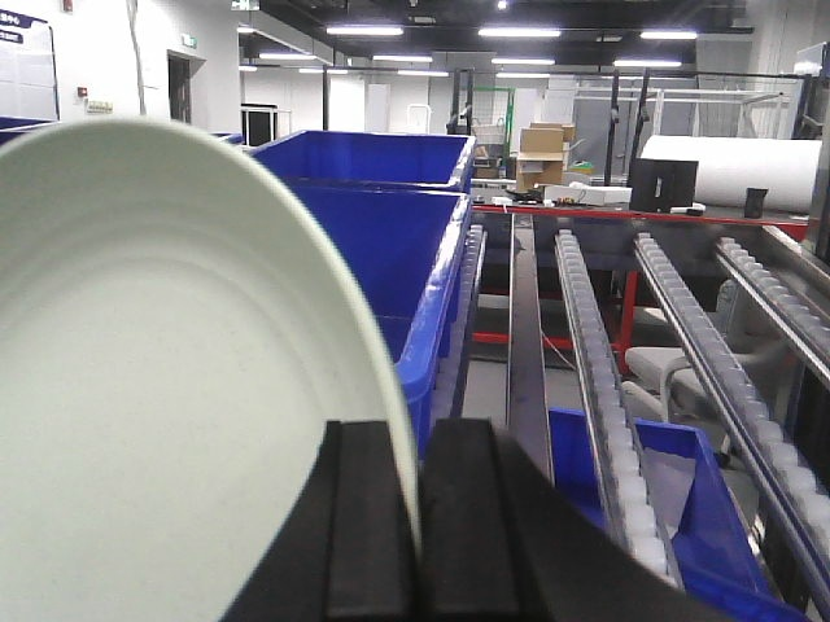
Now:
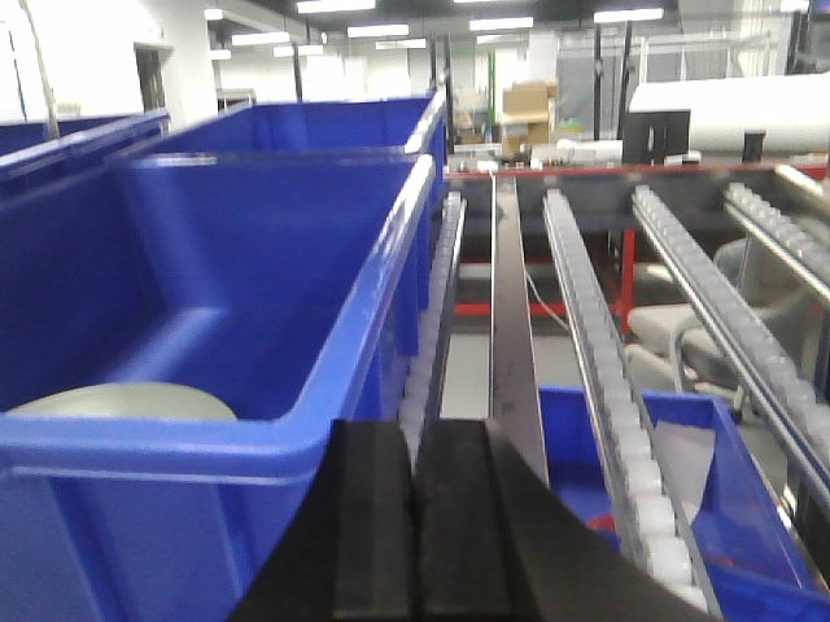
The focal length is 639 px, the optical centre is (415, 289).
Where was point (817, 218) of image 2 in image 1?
[795, 274]
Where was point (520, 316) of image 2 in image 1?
[534, 335]
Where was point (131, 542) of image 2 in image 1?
hidden
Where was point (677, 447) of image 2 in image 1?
[661, 473]
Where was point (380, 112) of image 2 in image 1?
[419, 146]
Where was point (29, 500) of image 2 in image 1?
hidden
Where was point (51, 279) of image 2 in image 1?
hidden
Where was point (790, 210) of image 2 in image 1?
[772, 264]
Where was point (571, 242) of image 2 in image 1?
[579, 277]
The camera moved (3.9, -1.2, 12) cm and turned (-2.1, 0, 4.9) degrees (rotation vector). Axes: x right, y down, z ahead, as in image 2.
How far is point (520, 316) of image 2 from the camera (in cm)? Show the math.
Same point in image 1: (534, 335)
Lens distortion: small
Corrected for the turn = (534, 335) rotated by (2.1, 0, -4.9) degrees = (536, 301)
Shift in x = 536 - 520 = 16 px
Pixels from centre = 536 - 415 = 121 px
Depth = (focal length * move right - pixels from centre * move ahead) / shift = (639 * 3.9 - 121 * 12) / 16 = (2492.1 - 1452) / 16 = 1040.1 / 16 = 65.0 cm
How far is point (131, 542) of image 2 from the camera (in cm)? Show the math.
Same point in image 1: hidden, so can't triangulate
Estimated depth ~ 26.8 cm
